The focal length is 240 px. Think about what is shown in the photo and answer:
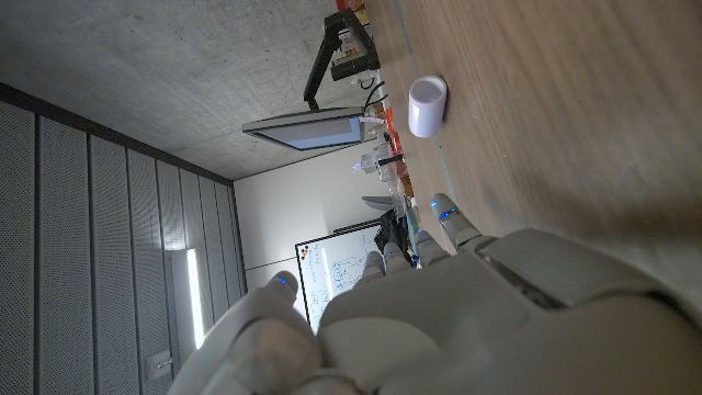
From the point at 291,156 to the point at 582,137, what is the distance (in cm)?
241.8

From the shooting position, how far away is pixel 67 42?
97.9 centimetres

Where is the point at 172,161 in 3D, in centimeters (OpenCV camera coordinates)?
(-138.6, -34.0, 187.8)

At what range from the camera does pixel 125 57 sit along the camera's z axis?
1.086m

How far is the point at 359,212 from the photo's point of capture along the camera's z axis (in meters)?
2.329

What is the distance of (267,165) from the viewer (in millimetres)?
2428

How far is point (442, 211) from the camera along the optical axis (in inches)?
5.41

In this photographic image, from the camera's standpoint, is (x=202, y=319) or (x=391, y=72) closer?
(x=391, y=72)

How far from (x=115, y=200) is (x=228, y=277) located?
3.282 ft

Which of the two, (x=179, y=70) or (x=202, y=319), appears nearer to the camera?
(x=179, y=70)

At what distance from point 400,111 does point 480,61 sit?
31.3cm

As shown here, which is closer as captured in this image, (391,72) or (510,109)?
(510,109)

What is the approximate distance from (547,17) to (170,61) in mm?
1526

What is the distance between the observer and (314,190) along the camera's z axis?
243.1cm

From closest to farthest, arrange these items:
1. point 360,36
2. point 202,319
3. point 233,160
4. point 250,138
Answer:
point 360,36
point 202,319
point 250,138
point 233,160

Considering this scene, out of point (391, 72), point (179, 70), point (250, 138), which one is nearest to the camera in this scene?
point (391, 72)

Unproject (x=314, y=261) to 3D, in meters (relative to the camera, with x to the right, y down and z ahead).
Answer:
(-0.320, 0.403, 2.052)

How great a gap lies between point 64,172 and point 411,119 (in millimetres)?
1782

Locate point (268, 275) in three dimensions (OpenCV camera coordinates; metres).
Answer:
(-0.818, 0.593, 2.366)

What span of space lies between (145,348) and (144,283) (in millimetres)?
334

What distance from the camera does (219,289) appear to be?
2.035 metres

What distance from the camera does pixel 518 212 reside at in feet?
0.494

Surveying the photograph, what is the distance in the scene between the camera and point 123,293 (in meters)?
1.338
